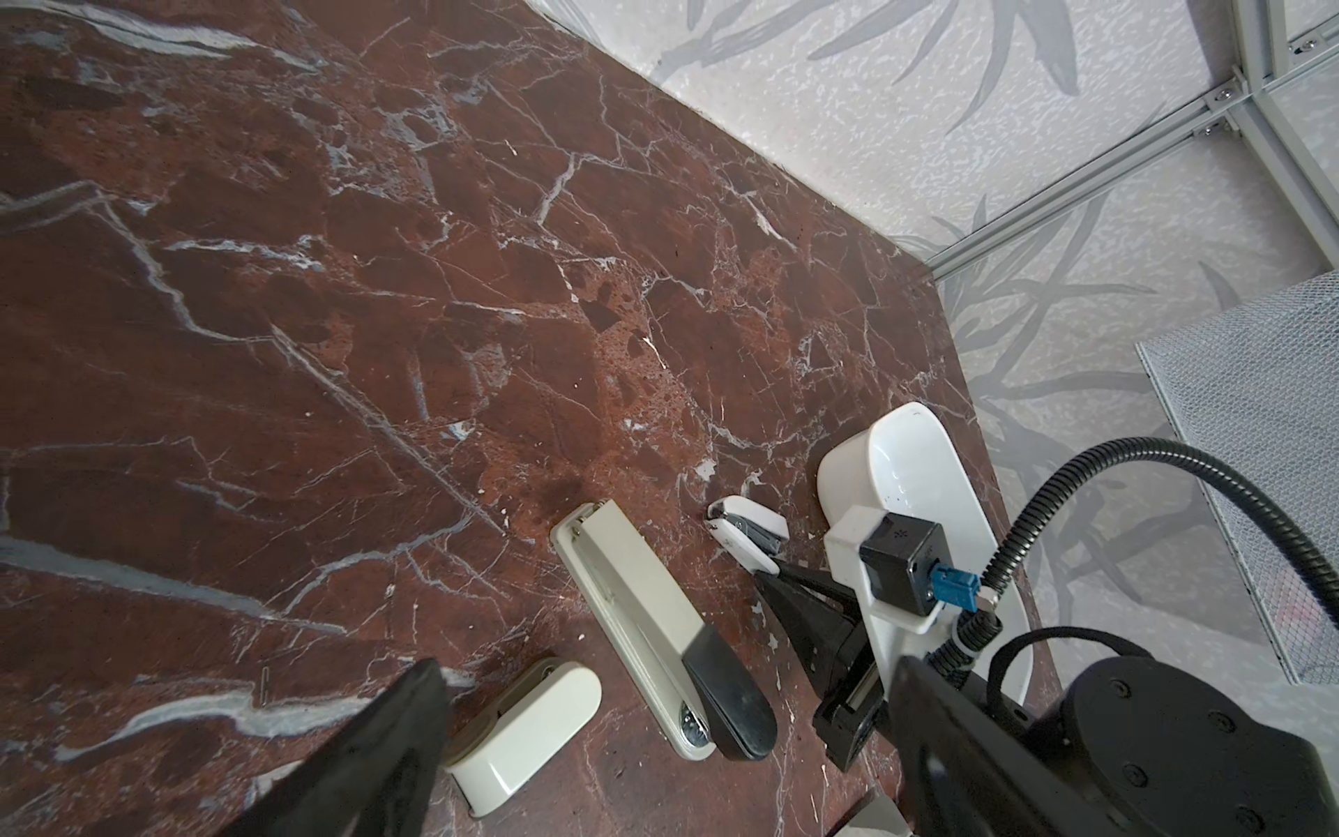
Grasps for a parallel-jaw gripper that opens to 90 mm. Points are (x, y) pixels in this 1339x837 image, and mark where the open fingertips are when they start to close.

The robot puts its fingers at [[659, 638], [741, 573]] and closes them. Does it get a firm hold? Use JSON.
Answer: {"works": false, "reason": "finger_hits_object"}

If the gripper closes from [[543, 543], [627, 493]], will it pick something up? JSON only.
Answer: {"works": false, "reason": "off_balance"}

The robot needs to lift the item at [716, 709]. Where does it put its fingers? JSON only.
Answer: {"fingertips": [[608, 669], [702, 590]]}

